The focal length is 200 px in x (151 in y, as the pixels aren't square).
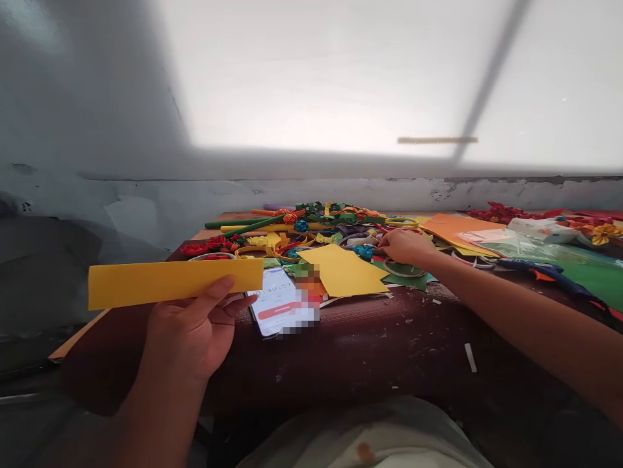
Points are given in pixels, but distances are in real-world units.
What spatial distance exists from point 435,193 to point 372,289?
28.40 inches

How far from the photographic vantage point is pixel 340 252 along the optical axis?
0.412 meters

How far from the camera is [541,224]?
509 mm

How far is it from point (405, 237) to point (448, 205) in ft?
2.228

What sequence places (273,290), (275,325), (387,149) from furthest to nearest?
(387,149) → (273,290) → (275,325)

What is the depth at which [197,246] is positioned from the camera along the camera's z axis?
0.438 meters

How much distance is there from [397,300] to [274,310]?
17.9 centimetres

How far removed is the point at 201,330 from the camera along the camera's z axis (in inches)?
7.90

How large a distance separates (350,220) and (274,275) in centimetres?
26.2

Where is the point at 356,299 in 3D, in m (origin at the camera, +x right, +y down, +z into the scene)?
(0.069, 0.130, 0.303)

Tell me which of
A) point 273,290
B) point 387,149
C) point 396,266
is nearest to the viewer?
point 273,290

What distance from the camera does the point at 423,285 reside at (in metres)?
0.331

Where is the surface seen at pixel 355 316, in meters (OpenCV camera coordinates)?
(0.060, 0.147, 0.272)

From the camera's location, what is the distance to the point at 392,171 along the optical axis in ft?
2.419

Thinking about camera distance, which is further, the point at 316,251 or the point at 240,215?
the point at 240,215

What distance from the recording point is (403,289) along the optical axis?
319 millimetres

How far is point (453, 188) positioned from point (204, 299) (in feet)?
3.187

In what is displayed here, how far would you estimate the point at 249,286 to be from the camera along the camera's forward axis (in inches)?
9.78

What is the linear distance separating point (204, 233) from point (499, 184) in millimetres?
1146

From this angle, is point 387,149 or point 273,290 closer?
point 273,290

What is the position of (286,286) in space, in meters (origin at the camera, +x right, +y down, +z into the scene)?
(-0.037, 0.108, 0.325)

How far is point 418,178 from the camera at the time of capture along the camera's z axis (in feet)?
2.498
